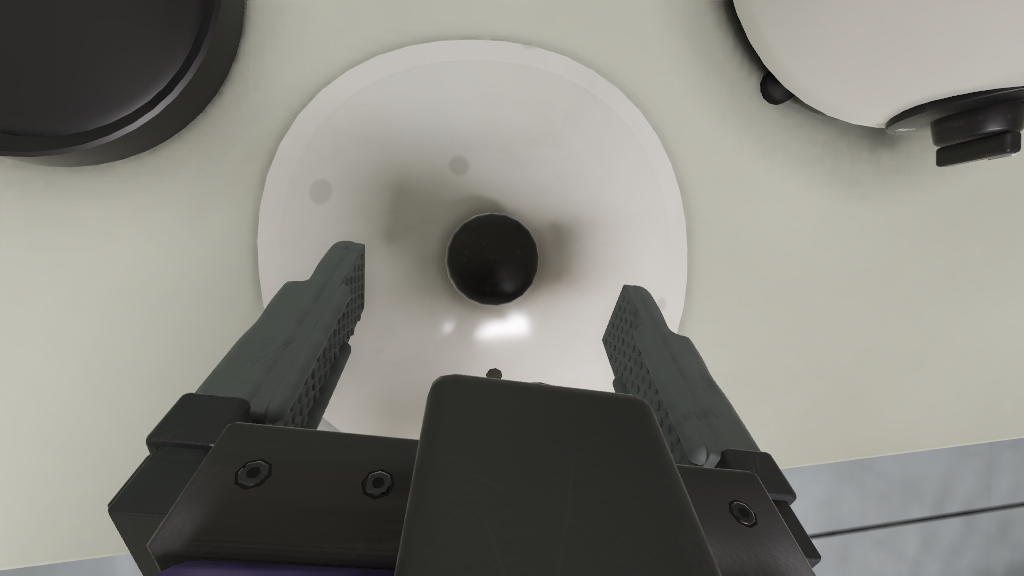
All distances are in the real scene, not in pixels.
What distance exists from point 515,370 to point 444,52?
0.570 feet

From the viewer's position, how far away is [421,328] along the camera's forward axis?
20.8 centimetres

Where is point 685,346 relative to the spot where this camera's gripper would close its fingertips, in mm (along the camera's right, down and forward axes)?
(61, 15, -30)

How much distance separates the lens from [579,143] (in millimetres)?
221

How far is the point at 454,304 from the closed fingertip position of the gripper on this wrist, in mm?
55

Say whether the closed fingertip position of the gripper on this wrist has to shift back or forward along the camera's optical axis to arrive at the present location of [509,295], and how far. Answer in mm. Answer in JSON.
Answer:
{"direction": "forward", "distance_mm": 24}

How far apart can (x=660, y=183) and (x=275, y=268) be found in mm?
217

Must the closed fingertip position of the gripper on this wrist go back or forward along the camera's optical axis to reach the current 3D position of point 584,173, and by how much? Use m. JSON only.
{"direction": "forward", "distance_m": 0.061}

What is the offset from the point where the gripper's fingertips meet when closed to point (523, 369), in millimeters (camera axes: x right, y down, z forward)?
(13, 40, 61)

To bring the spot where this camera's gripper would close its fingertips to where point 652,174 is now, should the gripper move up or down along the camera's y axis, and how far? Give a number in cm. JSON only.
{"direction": "up", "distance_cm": 6.8}

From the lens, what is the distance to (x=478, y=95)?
216 millimetres

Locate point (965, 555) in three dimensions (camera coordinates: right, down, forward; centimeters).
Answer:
(139.9, 82.5, 127.6)

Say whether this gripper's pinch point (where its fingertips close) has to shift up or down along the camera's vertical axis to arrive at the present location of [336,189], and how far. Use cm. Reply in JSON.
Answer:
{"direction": "up", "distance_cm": 5.3}

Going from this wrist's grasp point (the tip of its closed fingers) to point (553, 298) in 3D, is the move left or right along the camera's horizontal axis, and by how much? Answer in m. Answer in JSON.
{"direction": "right", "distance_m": 0.029}

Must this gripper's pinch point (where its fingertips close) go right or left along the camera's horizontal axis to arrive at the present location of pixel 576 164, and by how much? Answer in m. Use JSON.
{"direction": "right", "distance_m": 0.041}

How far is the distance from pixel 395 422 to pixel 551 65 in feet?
0.70

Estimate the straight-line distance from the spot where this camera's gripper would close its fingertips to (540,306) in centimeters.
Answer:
6.0

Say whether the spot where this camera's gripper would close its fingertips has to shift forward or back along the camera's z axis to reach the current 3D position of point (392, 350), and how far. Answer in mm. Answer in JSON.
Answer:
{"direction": "forward", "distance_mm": 54}

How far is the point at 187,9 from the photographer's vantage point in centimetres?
20.1

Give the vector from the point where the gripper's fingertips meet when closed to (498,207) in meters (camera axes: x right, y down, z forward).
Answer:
(0.000, -0.043, 0.050)
